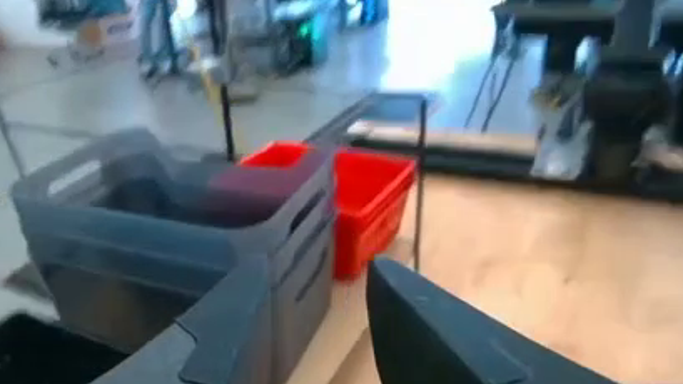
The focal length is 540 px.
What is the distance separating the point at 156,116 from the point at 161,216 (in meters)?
4.060

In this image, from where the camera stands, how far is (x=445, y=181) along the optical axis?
2.459 feet

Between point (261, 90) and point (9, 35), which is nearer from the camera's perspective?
point (261, 90)

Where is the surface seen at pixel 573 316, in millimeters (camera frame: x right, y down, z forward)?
(197, 107, 490)

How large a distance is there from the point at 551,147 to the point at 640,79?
162mm

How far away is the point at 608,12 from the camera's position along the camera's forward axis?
99.7cm

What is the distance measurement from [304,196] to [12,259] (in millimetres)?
2552

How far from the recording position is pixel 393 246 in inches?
20.17

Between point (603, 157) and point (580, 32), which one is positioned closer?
point (603, 157)

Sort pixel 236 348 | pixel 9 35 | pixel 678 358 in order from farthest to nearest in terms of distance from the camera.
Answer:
pixel 9 35, pixel 678 358, pixel 236 348

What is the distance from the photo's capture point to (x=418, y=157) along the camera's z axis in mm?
785

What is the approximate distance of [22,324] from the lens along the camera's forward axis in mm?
323

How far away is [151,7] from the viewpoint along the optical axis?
16.352 ft

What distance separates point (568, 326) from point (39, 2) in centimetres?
642.0

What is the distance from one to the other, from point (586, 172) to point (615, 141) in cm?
5.1

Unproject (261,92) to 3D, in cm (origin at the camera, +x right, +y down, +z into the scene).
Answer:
(-71.8, -87.4, 471.0)

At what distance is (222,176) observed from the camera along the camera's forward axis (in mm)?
432

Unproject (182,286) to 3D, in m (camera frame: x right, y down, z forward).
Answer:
(-0.095, 0.056, 0.313)

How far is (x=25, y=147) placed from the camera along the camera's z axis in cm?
368.7

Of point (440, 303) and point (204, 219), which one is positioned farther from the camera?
point (204, 219)

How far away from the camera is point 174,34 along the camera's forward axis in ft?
16.888

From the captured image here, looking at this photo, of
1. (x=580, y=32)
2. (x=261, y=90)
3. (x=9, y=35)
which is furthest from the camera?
(x=9, y=35)

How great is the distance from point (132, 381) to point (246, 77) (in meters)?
5.252
